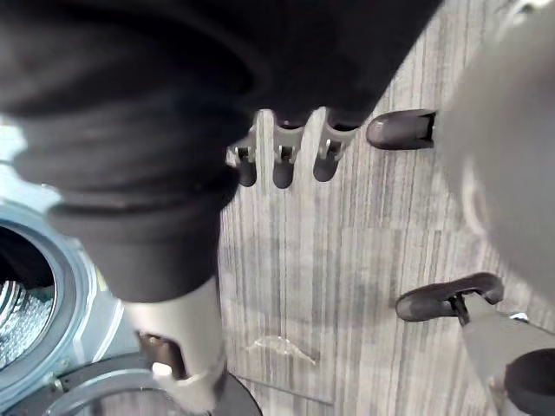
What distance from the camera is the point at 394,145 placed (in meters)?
0.53

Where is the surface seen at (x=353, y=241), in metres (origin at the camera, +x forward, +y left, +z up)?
(0.601, -0.191, -0.053)

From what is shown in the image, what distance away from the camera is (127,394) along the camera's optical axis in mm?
481

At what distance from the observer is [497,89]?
138 mm

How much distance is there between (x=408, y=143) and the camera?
512 millimetres

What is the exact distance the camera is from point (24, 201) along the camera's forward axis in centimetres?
43.9

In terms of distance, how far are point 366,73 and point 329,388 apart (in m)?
0.81

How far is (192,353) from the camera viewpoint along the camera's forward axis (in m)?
0.07

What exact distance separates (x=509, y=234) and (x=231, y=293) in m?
0.68

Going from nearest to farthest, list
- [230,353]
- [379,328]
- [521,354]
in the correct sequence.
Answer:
[521,354] < [379,328] < [230,353]

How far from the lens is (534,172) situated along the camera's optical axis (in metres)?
0.13

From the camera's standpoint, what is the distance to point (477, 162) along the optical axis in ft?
0.54

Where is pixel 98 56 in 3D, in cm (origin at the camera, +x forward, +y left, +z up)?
(3.6, 2.4, 2.2)

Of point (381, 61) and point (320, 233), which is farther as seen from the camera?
point (320, 233)

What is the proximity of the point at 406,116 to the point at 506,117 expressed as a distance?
1.373ft

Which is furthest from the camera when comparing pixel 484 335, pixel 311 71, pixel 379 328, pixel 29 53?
pixel 379 328

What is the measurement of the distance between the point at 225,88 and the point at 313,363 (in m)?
0.78

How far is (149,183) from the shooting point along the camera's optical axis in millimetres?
48

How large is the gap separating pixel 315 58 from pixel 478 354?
0.51 m

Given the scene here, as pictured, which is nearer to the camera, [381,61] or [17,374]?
[381,61]

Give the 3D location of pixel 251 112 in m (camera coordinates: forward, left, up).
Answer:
(0.063, 0.004, 0.025)

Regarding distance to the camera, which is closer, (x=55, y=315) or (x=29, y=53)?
(x=29, y=53)

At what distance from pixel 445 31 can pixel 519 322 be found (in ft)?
1.66
